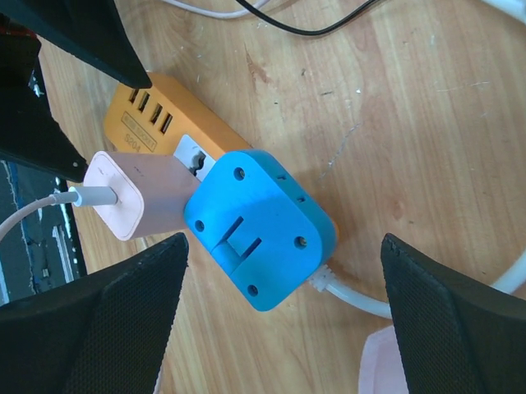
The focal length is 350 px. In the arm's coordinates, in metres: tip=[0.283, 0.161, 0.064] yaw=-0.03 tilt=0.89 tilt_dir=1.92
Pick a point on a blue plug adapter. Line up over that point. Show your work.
Blue plug adapter: at (263, 229)
Spot straight below the gripper: (283, 241)
Gap right in the picture ≈ -0.009 m
Gap up in the picture ≈ 0.005 m
Picture right, in the arm's axes = (cos(yaw), sin(yaw)) = (cos(-0.03), sin(-0.03)) = (1.000, -0.030)
Picture up, in the arm's axes = (-sin(yaw), cos(yaw)) = (0.030, 1.000)
Move = gap right × picture right + gap up × picture up = -0.009 × (1.000, -0.030) + 0.005 × (0.030, 1.000) = (-0.009, 0.005) m
New position = tip + move = (0.283, 0.161) + (-0.009, 0.005) = (0.274, 0.166) m
Length of the move = √((-0.009)² + 0.005²) = 0.010 m
Lined up before the move (within 0.02 m)? 0.010 < 0.02, so yes
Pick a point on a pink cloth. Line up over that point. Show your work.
Pink cloth: at (381, 373)
Spot straight below the gripper: (283, 241)
Gap right in the picture ≈ 0.033 m
Gap up in the picture ≈ -0.075 m
Picture right, in the arm's axes = (cos(yaw), sin(yaw)) = (cos(-0.03), sin(-0.03)) = (1.000, -0.030)
Picture up, in the arm's axes = (-sin(yaw), cos(yaw)) = (0.030, 1.000)
Move = gap right × picture right + gap up × picture up = 0.033 × (1.000, -0.030) + (-0.075) × (0.030, 1.000) = (0.031, -0.076) m
New position = tip + move = (0.283, 0.161) + (0.031, -0.076) = (0.314, 0.085) m
Length of the move = √(0.031² + (-0.076)²) = 0.082 m
Lined up before the move (within 0.02 m)? 0.082 ≥ 0.02, so no
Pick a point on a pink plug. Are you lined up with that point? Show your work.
Pink plug: at (154, 185)
Spot straight below the gripper: (283, 241)
Gap right in the picture ≈ -0.060 m
Gap up in the picture ≈ 0.023 m
Picture right, in the arm's axes = (cos(yaw), sin(yaw)) = (cos(-0.03), sin(-0.03)) = (1.000, -0.030)
Picture up, in the arm's axes = (-sin(yaw), cos(yaw)) = (0.030, 1.000)
Move = gap right × picture right + gap up × picture up = -0.060 × (1.000, -0.030) + 0.023 × (0.030, 1.000) = (-0.059, 0.025) m
New position = tip + move = (0.283, 0.161) + (-0.059, 0.025) = (0.224, 0.186) m
Length of the move = √((-0.059)² + 0.025²) = 0.064 m
Lined up (within 0.02 m)? 0.064 ≥ 0.02, so no
